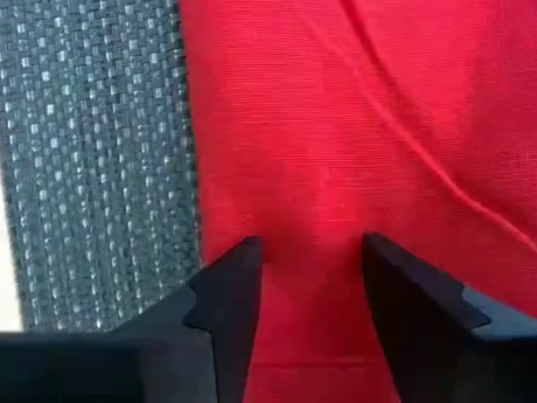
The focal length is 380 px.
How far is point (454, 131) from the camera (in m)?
0.105
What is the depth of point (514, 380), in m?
0.047
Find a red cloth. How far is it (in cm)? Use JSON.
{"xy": [418, 134], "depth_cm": 10.5}
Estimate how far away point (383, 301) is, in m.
0.089
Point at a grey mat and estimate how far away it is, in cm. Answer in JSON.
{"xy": [91, 146], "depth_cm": 11.3}
